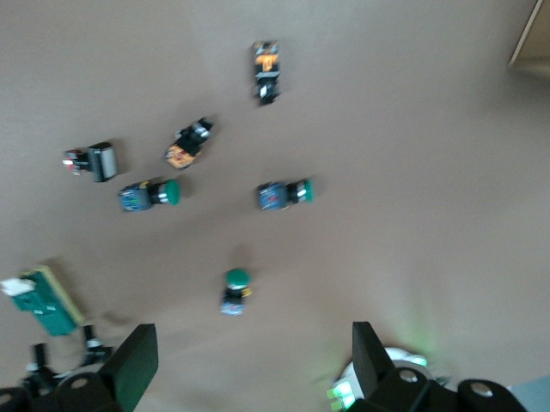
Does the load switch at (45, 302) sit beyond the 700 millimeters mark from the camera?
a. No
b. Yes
a
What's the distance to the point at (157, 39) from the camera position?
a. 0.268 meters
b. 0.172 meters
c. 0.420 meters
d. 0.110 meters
c
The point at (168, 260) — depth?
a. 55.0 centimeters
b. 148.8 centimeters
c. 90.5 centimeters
a
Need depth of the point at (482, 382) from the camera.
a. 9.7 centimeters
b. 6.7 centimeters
a
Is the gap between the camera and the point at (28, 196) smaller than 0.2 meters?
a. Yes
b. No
b
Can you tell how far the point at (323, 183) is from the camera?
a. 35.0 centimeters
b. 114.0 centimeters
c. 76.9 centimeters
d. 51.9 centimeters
d
